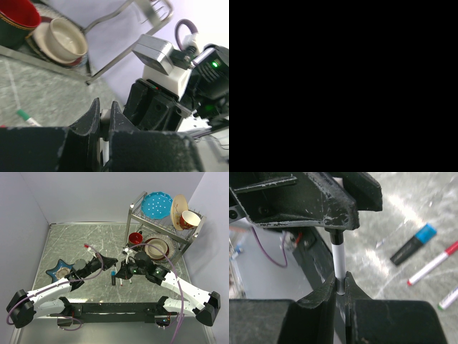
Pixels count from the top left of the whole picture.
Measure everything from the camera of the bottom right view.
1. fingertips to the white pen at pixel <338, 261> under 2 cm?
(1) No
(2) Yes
(1) No
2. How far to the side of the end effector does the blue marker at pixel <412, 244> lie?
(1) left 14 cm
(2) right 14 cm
(2) right 14 cm
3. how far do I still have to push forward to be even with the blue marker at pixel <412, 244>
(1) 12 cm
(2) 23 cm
(1) 12 cm
